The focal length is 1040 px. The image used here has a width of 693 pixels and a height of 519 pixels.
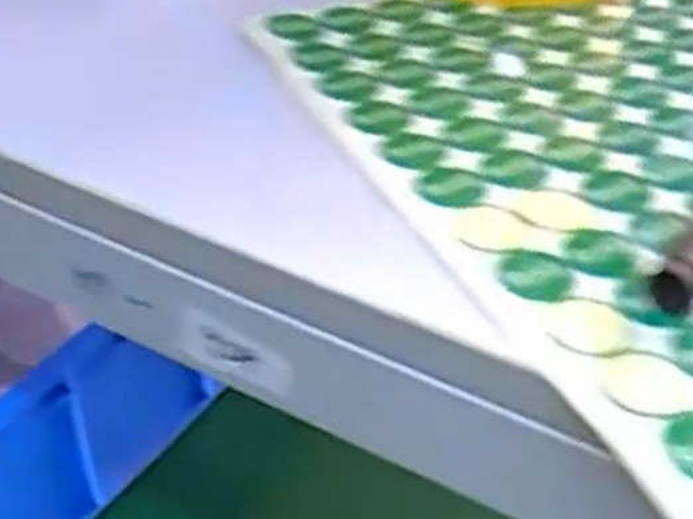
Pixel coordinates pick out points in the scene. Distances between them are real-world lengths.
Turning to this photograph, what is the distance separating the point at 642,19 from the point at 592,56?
4.5 centimetres

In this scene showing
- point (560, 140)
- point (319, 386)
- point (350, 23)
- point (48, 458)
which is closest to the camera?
point (319, 386)

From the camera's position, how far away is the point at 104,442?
793 millimetres

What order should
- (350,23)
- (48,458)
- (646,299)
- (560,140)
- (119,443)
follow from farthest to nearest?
(119,443) > (48,458) > (350,23) > (560,140) > (646,299)

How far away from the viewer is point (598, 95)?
1.174ft

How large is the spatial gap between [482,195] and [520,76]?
0.259 ft

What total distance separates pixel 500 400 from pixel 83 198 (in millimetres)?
138

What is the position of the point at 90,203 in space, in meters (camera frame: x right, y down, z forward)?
(-0.076, -0.017, 0.311)

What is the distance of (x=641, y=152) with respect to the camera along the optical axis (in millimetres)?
333

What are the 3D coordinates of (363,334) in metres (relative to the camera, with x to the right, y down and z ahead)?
(0.005, 0.020, 0.279)

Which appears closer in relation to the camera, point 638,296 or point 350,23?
point 638,296

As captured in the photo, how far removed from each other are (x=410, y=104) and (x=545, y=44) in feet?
0.239

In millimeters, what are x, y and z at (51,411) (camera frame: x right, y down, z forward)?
(-199, 103, 711)

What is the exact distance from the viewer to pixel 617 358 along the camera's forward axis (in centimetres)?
25.5

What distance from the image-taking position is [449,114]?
0.348 metres

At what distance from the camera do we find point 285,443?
0.885 m

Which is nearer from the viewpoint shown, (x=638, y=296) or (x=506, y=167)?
(x=638, y=296)

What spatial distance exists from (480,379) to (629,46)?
0.184m

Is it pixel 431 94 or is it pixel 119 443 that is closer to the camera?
pixel 431 94

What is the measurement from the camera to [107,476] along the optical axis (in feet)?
2.652

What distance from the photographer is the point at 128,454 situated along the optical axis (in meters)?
0.816

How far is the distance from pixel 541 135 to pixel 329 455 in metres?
0.600

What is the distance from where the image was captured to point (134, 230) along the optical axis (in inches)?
12.10
